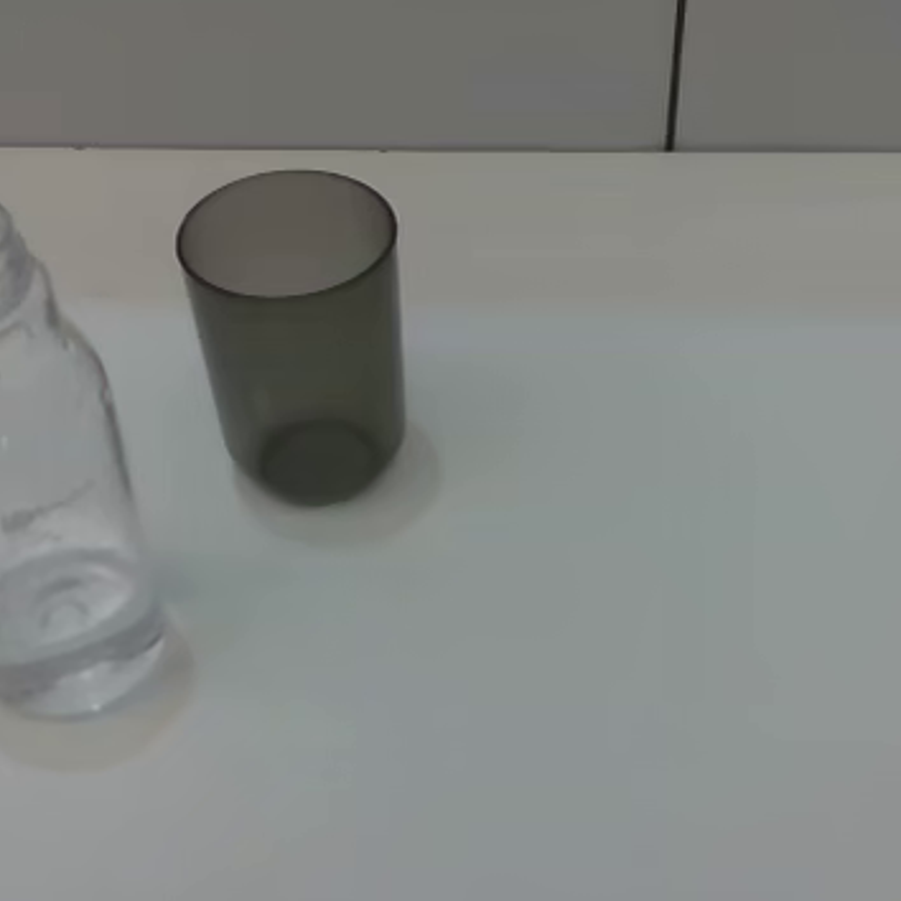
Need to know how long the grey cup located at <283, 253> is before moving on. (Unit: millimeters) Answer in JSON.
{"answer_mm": 111}

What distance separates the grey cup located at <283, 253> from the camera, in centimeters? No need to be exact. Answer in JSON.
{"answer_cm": 52}

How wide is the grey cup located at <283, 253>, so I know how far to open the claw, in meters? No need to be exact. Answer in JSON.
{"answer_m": 0.07}

